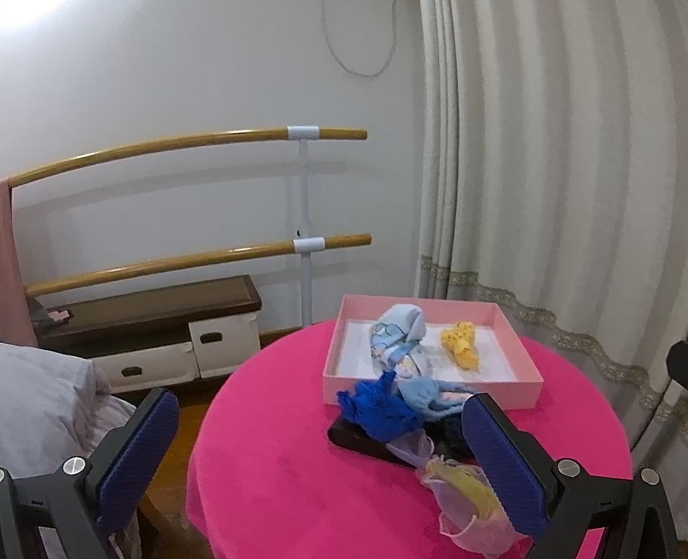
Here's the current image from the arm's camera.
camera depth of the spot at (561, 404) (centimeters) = 42.1
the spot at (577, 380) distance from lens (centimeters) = 47.7
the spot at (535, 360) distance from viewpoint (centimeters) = 54.7
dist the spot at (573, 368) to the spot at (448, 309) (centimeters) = 27.5
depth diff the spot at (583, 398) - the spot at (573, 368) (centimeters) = -8.4
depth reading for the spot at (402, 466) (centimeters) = 34.4
